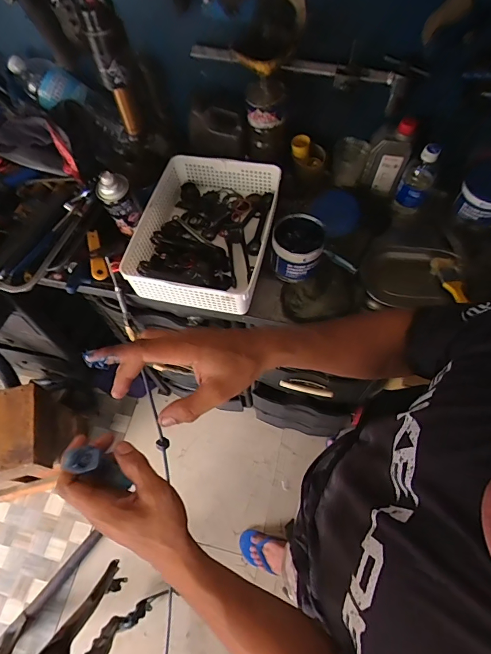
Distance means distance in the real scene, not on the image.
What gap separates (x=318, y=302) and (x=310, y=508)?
0.363m

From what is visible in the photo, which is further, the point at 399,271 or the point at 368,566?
the point at 399,271

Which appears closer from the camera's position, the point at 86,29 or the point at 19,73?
the point at 86,29

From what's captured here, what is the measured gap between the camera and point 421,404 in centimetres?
33.0

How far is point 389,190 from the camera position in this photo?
86.2cm

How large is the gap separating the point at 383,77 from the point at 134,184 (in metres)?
0.510

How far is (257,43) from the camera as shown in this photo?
705 millimetres

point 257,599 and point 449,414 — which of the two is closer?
point 449,414

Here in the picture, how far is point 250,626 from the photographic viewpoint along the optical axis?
36.9cm

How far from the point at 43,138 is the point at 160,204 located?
10.55 inches

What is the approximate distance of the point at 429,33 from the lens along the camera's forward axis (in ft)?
2.065

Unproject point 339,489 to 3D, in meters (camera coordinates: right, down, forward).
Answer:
(0.110, 0.190, 0.455)

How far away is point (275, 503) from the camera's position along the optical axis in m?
1.406

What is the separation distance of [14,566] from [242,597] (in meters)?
1.382

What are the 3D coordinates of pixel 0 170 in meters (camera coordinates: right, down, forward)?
(-0.511, -0.325, 0.813)

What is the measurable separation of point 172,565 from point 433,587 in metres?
0.231

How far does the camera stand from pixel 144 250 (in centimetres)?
77.0

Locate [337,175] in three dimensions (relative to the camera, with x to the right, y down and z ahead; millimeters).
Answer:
(207, -340, 877)

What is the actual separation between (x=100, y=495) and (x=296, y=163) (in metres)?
0.750

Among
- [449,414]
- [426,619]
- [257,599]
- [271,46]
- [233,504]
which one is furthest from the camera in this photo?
[233,504]

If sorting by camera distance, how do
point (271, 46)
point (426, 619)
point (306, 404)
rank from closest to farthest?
1. point (426, 619)
2. point (271, 46)
3. point (306, 404)

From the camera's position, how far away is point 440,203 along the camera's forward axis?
85.7cm

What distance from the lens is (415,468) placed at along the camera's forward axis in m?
0.294
